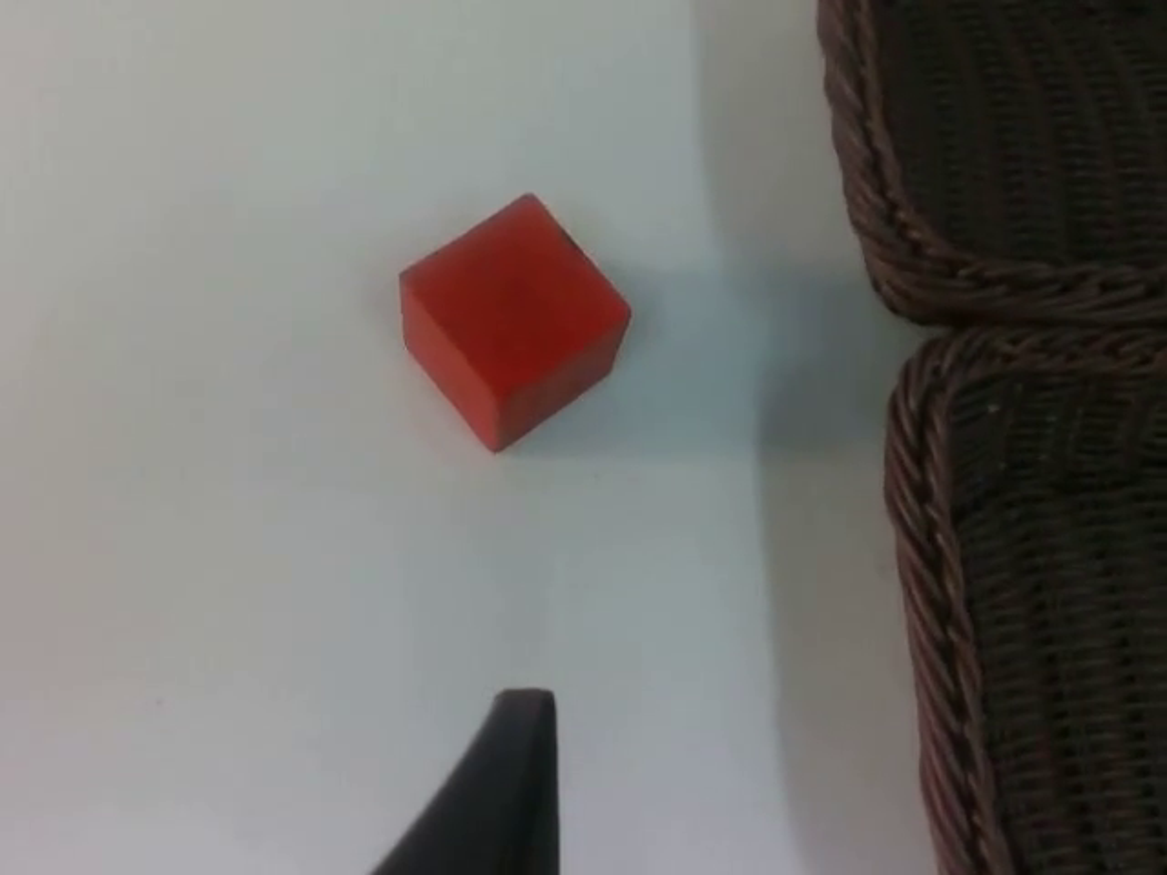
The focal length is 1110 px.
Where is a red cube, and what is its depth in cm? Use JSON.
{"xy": [513, 319], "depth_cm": 31.7}
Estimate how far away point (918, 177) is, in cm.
39.0
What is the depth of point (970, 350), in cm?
32.0
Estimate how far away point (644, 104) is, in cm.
40.5
